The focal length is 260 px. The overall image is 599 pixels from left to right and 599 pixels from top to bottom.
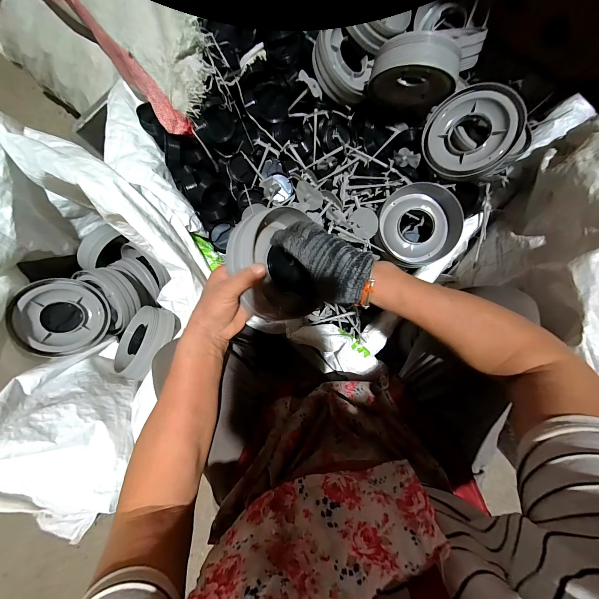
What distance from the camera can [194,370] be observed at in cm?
30.7

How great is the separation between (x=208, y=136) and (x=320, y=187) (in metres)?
0.248

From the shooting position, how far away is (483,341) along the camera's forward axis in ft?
0.900

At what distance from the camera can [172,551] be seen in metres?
0.250

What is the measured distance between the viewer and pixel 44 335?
534 mm

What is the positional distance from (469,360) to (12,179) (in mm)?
832

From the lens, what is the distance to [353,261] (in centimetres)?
31.2

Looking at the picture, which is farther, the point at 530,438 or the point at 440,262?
the point at 440,262

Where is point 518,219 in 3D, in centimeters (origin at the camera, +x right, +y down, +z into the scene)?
(42.8, -15.7, 51.1)

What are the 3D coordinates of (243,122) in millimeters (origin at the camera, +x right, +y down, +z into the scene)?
(-123, -385, 571)

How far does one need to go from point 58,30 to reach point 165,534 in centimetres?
114.0

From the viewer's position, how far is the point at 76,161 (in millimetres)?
439

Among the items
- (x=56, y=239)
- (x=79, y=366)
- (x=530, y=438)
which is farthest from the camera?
(x=56, y=239)

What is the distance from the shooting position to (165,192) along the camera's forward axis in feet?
1.808

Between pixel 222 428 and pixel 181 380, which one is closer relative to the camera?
pixel 181 380

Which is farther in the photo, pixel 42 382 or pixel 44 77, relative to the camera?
pixel 44 77

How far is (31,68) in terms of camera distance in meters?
0.773

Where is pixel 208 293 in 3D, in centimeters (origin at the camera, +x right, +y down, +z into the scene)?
(-11.1, -0.7, 32.0)

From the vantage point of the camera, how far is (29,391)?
0.478m

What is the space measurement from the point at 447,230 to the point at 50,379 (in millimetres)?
846

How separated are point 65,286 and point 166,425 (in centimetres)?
47.9

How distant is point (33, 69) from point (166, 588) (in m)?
1.267

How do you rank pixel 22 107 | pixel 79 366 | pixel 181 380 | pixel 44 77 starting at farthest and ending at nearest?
pixel 22 107, pixel 44 77, pixel 79 366, pixel 181 380
